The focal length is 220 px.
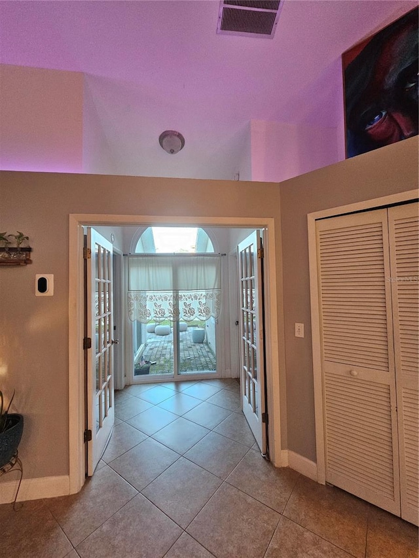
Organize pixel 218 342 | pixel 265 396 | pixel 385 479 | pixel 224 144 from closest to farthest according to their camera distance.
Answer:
pixel 385 479 → pixel 265 396 → pixel 224 144 → pixel 218 342

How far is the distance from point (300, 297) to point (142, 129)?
8.08 feet

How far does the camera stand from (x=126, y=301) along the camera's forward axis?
342 centimetres

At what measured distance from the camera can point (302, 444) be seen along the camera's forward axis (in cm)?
175

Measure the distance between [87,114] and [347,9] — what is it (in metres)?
2.16

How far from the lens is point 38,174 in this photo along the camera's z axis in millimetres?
1645

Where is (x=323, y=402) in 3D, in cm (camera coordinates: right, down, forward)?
(87, 95, 166)

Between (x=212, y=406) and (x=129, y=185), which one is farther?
(x=212, y=406)

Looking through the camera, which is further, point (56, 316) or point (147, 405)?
point (147, 405)

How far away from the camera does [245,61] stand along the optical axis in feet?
5.75

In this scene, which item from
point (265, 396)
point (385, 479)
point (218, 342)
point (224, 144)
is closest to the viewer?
point (385, 479)

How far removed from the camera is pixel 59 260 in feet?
5.41

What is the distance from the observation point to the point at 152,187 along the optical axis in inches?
69.7

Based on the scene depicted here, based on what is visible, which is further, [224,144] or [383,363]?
[224,144]

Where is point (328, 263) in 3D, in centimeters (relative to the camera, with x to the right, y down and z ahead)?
(90, -12, 164)

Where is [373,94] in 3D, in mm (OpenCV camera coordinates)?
(1325, -1491, 1747)

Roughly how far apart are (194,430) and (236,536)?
3.52 feet

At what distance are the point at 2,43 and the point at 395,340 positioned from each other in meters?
3.52

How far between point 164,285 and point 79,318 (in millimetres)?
1835

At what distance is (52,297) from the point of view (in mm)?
1638

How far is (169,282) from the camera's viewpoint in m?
3.50

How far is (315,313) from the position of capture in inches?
65.7

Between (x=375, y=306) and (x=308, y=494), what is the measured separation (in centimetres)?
144
